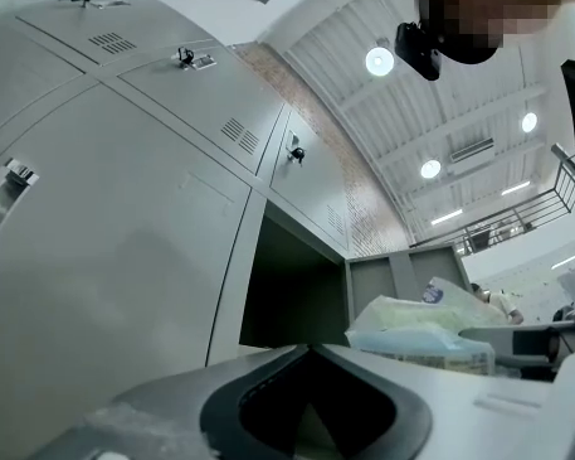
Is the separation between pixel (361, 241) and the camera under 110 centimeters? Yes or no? No.
